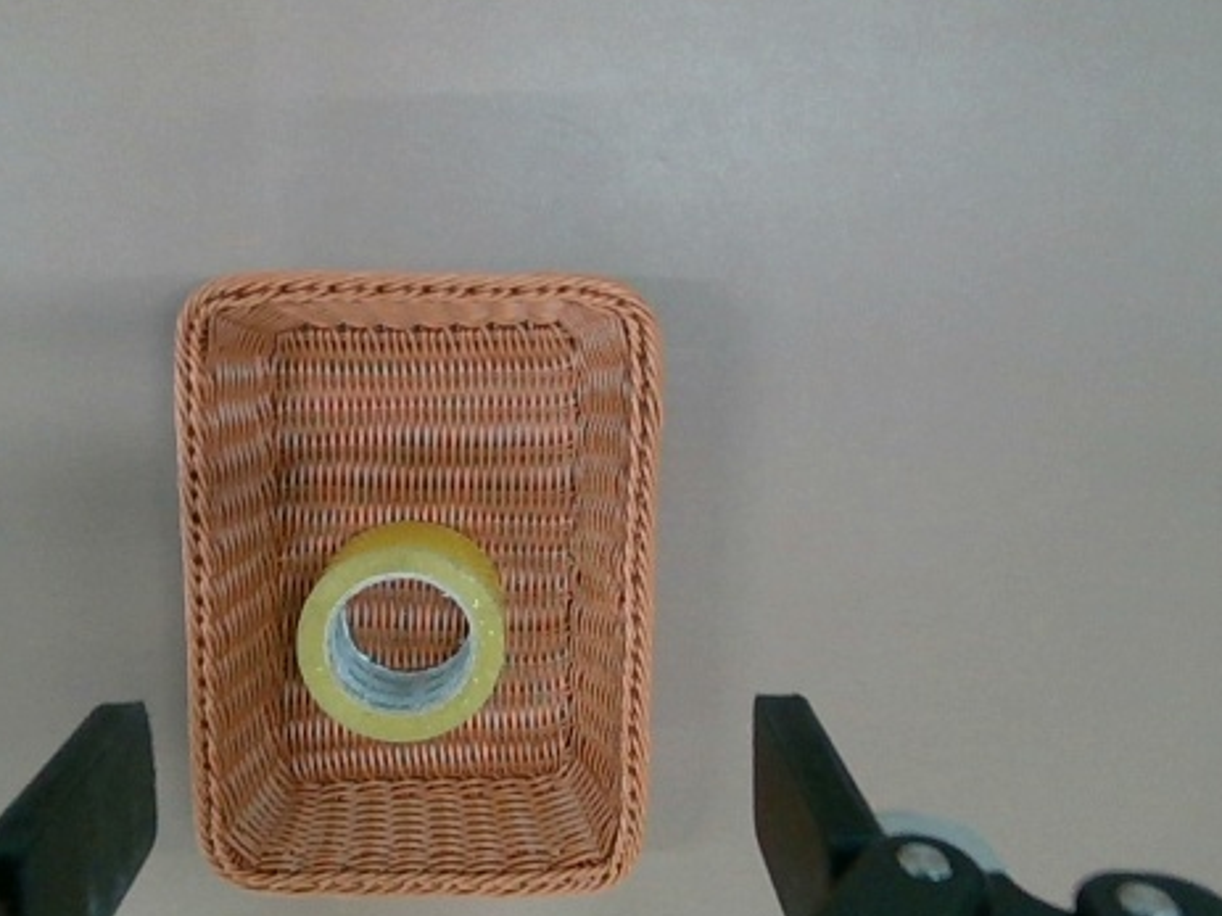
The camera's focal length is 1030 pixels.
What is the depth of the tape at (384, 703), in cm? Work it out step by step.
True span ≈ 11.7 cm
Edges: (399, 523), (399, 740)
Span in the image = 740 − 523 = 217 px
Distance = focal length × true span ÷ span in the image = 1030 × 11.7 ÷ 217 = 55.5 cm
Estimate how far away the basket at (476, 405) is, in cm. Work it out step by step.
True span ≈ 34.3 cm
Edges: (418, 275), (418, 893)
Span in the image = 893 − 275 = 618 px
Distance = focal length × true span ÷ span in the image = 1030 × 34.3 ÷ 618 = 57.2 cm
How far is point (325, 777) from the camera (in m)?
0.61
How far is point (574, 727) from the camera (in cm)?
60.3
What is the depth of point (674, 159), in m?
0.56
